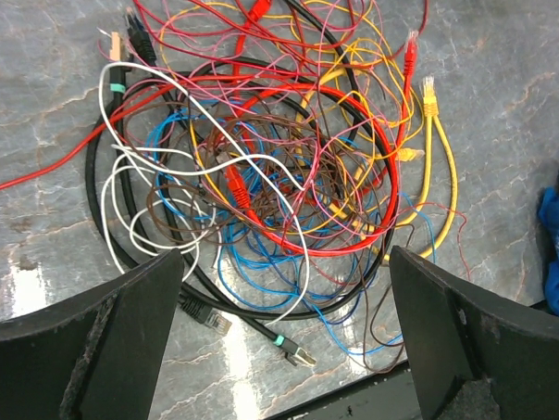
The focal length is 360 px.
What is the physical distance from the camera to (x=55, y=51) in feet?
0.890

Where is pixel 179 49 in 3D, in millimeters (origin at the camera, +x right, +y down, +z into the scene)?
(-82, -132, 299)

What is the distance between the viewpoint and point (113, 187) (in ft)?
0.869

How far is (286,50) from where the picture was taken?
35.2cm

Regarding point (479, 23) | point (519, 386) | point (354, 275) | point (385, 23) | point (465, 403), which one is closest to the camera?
point (519, 386)

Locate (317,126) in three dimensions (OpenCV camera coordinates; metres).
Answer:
(0.037, -0.079, 0.346)

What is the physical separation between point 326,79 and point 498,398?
34.1 cm

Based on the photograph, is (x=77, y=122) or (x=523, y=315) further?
(x=77, y=122)

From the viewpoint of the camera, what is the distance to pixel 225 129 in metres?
0.272

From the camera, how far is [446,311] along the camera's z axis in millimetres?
94

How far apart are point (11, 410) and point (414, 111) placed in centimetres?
44.0

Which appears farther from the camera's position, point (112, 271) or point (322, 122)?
point (322, 122)

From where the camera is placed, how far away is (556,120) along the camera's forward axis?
0.561 m

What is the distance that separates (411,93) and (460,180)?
0.406 ft

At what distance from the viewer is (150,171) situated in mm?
285

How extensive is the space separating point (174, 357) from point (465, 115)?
1.445 ft

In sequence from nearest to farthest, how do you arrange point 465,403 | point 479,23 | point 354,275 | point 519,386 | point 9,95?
1. point 519,386
2. point 465,403
3. point 9,95
4. point 354,275
5. point 479,23

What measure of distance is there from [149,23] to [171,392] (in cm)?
29.5

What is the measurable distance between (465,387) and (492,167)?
1.537 feet

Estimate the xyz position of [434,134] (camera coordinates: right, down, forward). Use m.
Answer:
(0.187, -0.091, 0.432)

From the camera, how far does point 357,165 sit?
1.203 feet

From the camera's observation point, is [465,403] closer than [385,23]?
Yes

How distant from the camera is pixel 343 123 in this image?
0.377 meters
